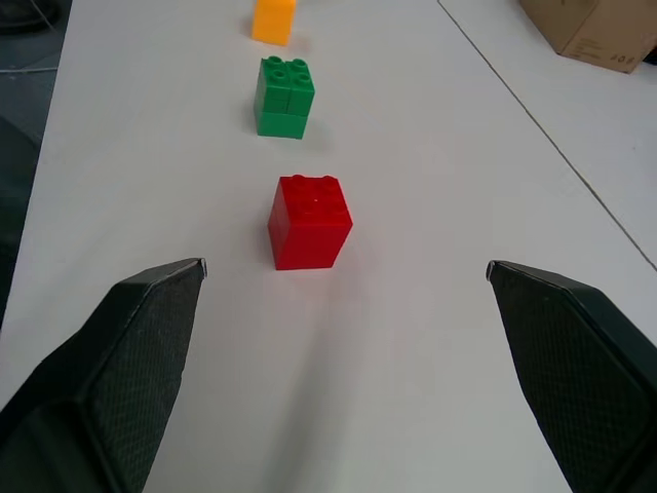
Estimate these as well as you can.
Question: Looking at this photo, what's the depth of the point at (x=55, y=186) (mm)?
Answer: 200

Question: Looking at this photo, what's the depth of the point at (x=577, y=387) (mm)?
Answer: 68

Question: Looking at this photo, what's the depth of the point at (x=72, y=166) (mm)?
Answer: 211

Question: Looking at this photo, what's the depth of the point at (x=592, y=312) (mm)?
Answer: 68

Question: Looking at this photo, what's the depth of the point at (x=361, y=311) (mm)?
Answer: 203

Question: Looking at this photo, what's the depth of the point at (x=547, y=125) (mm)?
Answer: 383

